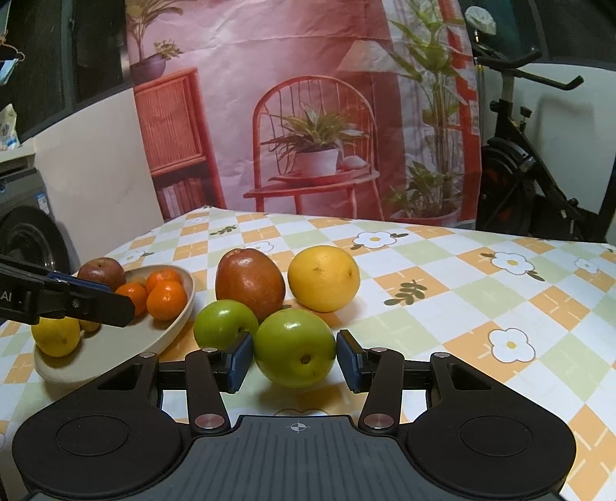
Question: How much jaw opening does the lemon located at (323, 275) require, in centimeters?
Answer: 5.7 cm

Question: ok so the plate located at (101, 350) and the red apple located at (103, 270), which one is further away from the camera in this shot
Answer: the red apple

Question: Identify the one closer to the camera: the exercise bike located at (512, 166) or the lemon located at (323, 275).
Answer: the lemon

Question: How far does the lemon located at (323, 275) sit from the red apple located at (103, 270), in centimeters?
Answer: 23.8 cm

